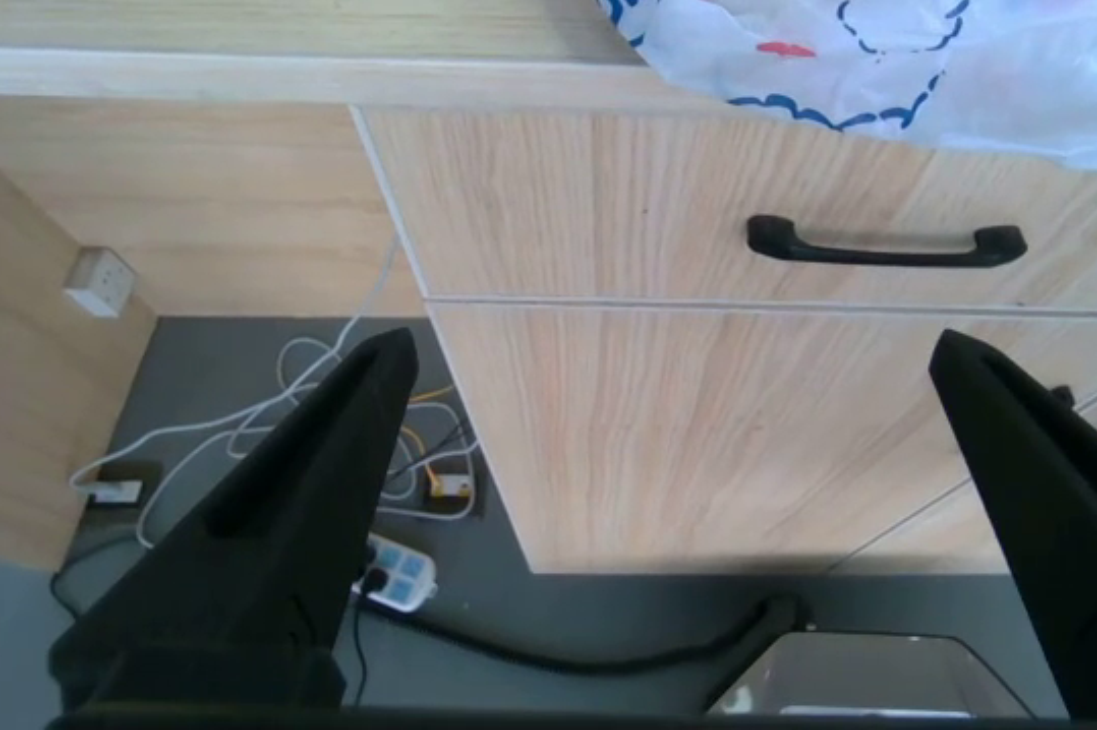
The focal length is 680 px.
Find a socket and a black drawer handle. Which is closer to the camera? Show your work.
Socket: at (98, 283), depth ≈ 99.6 cm
Black drawer handle: at (774, 238), depth ≈ 30.2 cm
Comparison: 30.2 < 99.6
Closer: black drawer handle
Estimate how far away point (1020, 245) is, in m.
0.309
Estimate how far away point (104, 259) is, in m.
1.002
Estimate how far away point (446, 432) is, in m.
1.071
